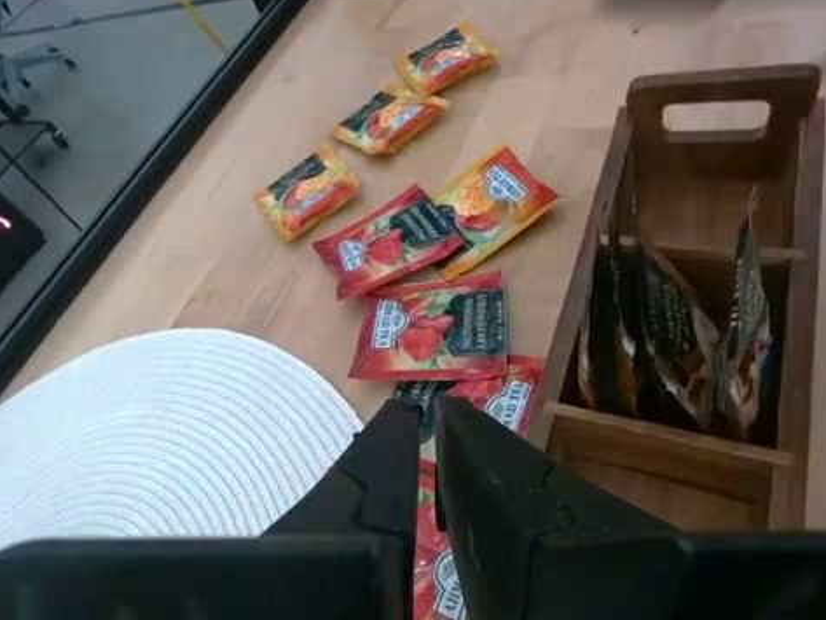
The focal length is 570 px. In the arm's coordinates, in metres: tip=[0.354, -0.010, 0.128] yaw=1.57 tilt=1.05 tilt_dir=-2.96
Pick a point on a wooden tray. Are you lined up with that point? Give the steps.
Wooden tray: pixel (704, 481)
Where the gripper would land if it went straight down: (503, 577)
Error right in the image ≈ 0.074 m
Error up in the image ≈ 0.021 m
Image right, in the arm's axes = (cos(yaw), sin(yaw)) = (cos(1.57), sin(1.57)) = (0.001, 1.000)
Image up, in the arm's axes = (-sin(yaw), cos(yaw)) = (-1.000, 0.001)
Move = error right × image right + error up × image up = 0.074 × (0.001, 1.000) + 0.021 × (-1.000, 0.001) = (-0.021, 0.074) m
Goal = tip + move = (0.354, -0.010) + (-0.021, 0.074) = (0.333, 0.064) m
Distance to move = √((-0.021)² + 0.074²) = 0.077 m
Lined up (within 0.02 m)? 0.077 ≥ 0.02, so no
